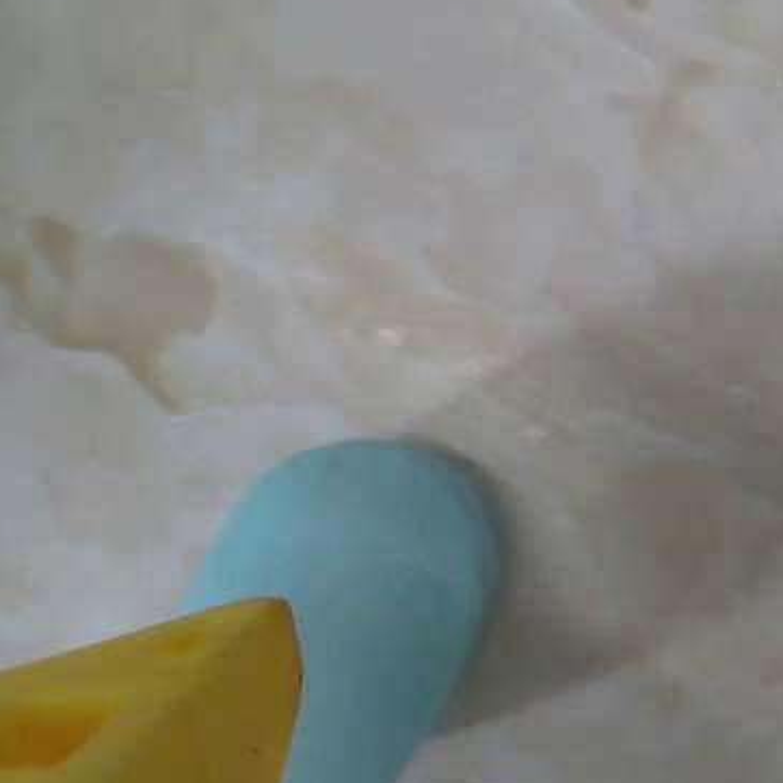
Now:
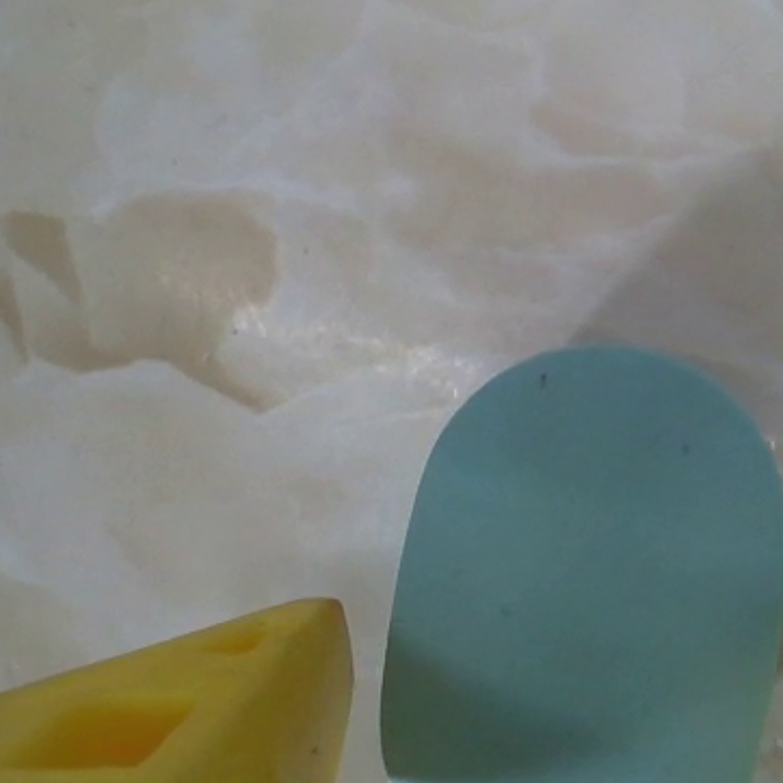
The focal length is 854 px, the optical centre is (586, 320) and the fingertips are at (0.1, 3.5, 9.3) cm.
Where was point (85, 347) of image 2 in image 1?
[63, 329]
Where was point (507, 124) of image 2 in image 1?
[408, 253]
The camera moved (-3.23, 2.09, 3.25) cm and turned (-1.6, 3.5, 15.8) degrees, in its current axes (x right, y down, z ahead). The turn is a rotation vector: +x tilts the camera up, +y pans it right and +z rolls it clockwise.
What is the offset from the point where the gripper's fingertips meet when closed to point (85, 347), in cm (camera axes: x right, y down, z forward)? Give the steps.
Same point in image 1: (63, 329)
Lens distortion: small
Without the rotation = (63, 329) rotated by (1.6, -3.5, -15.8) degrees = (10, 460)
Parallax in y = 460 - 347 = 113 px
Pixels from centre = 460 - 320 = 140 px
Depth = (focal length × move down - pixels from centre × move ahead) / parallax = (854 × 2.09 - 140 × 3.25) / 113 = (1784.86 - 455) / 113 = 1329.86 / 113 = 11.8 cm
Right of the camera = (x - centre x) × depth / focal length = (85 - 586) × 11.8 / 854 = -6.9 cm
Down from the camera = (y - centre y) × depth / focal length = (347 - 320) × 11.8 / 854 = 0.4 cm
Offset = (right, down, depth) - fingertips = (-6.9, 0.4, 11.8) - (0.1, 3.5, 9.3) = (-7.0, -3.1, 2.5) cm
If I closed now, would that point be between the fingertips? no
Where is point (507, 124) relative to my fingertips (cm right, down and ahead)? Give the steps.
Same point in image 1: (408, 253)
Lens distortion: small
Without the rotation = (408, 253) rotated by (1.6, -3.5, -15.8) degrees = (338, 287)
Parallax in x = 338 - 507 = -169 px
Pixels from centre = 338 - 586 = -248 px
Depth = (focal length × move right - pixels from centre × move ahead) / parallax = (854 × (-3.23) - (-248) × 3.25) / (-169) = (-2758.42 - (-806)) / (-169) = -1952.42 / (-169) = 11.6 cm
Right of the camera = (x - centre x) × depth / focal length = (507 - 586) × 11.6 / 854 = -1.1 cm
Down from the camera = (y - centre y) × depth / focal length = (124 - 320) × 11.6 / 854 = -2.7 cm
Offset = (right, down, depth) - fingertips = (-1.1, -2.7, 11.6) - (0.1, 3.5, 9.3) = (-1.2, -6.2, 2.3) cm
If I closed now, would that point be between the fingertips? no
